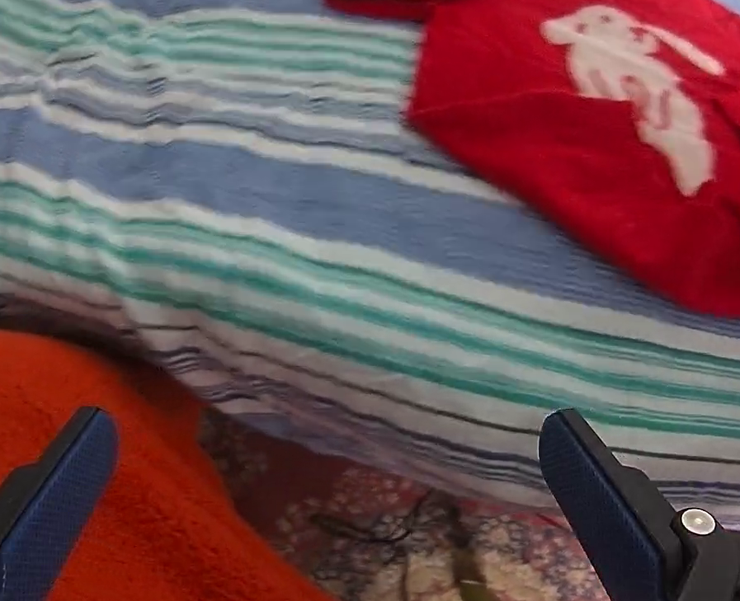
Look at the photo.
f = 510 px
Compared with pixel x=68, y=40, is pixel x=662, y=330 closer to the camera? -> yes
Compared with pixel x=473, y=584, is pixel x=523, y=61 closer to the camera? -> yes
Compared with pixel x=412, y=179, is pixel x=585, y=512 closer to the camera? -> yes
